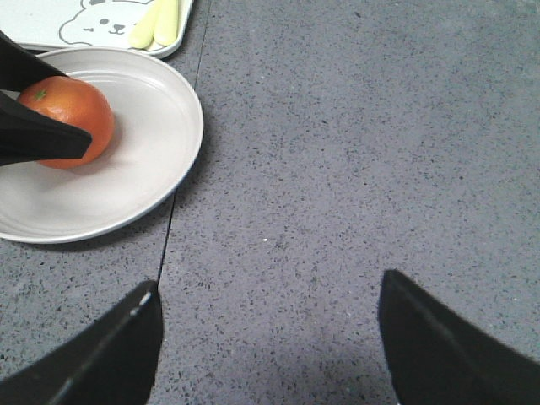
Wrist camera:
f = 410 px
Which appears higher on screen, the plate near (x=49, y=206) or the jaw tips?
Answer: In the camera image, the plate near (x=49, y=206) appears higher than the jaw tips.
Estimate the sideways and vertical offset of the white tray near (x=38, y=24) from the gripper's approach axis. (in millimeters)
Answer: It's 242 mm left and 81 mm up.
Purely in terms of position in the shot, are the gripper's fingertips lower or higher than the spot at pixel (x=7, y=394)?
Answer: The gripper's fingertips are higher in the shot.
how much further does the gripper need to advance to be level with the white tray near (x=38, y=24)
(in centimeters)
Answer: 36.7 cm.
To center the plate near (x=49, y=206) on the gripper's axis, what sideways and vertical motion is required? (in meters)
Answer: It's 0.168 m left and 0.049 m down.
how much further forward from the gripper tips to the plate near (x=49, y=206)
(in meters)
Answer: It's 0.192 m.
